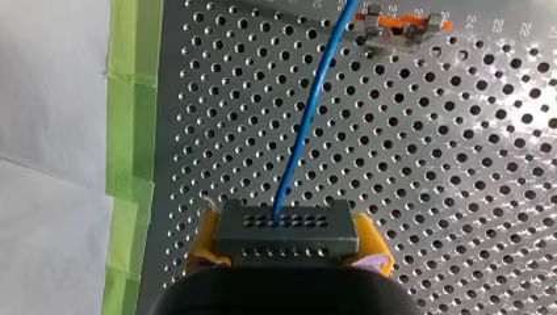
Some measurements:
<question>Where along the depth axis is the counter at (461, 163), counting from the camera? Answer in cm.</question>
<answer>Estimated at 33.2 centimeters.</answer>
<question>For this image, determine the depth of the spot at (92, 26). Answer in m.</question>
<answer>Estimated at 0.367 meters.</answer>
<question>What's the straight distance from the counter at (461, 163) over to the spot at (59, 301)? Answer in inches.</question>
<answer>Looks like 18.0 inches.</answer>
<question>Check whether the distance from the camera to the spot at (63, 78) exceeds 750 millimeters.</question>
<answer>no</answer>
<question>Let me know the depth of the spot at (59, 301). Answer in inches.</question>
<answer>It's roughly 18.2 inches from the lens.</answer>
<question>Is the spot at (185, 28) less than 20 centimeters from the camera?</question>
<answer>no</answer>
